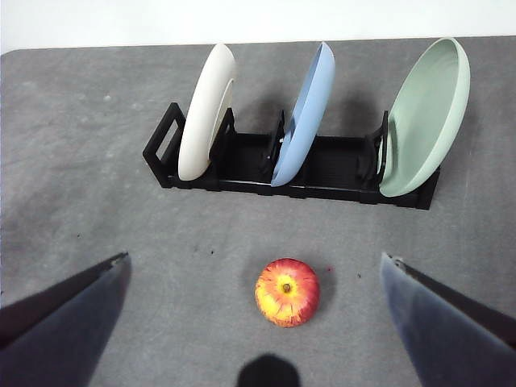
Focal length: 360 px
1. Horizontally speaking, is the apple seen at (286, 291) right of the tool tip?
Yes
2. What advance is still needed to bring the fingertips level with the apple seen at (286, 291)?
Around 20 cm to go.
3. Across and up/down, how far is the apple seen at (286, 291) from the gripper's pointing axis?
Move the gripper 2 cm right and 16 cm down.
